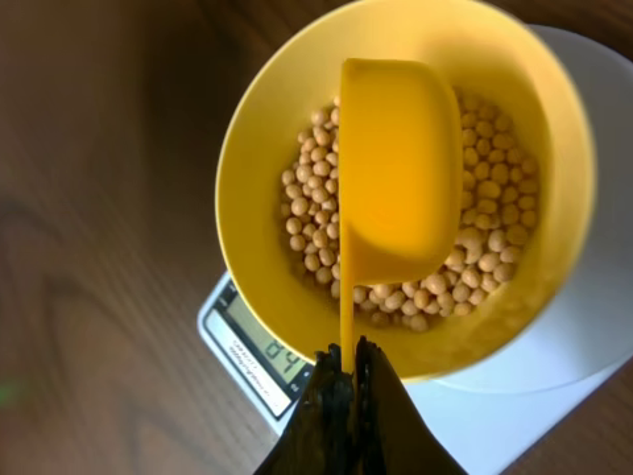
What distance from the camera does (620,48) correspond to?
0.569 feet

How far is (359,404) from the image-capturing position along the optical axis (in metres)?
0.070

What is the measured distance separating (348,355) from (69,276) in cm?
29.2

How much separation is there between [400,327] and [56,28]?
1.163 ft

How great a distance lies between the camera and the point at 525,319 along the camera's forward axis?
0.119 metres

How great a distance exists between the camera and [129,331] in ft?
0.933

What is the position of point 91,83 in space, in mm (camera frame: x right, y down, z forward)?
(-162, -111, 316)

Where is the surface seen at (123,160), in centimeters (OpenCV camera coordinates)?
(-13.1, -5.2, 29.7)

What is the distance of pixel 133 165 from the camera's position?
29.3 centimetres

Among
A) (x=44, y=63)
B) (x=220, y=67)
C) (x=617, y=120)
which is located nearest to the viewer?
(x=617, y=120)

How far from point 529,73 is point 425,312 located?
0.276 ft

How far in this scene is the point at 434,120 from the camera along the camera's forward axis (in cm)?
9.9

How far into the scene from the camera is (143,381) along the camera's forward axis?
27.7 centimetres

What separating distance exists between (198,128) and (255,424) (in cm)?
17.8

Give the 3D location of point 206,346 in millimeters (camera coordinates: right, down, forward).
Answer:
(-65, 64, 257)

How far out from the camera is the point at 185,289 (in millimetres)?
267

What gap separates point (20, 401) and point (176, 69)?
269 millimetres

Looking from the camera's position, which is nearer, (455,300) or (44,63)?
(455,300)

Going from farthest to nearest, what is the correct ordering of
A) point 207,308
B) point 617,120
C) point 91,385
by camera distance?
point 91,385 → point 207,308 → point 617,120

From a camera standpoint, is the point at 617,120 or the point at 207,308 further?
the point at 207,308

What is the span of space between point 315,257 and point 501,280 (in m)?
0.068

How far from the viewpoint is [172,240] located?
0.274m

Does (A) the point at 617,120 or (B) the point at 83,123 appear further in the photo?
(B) the point at 83,123
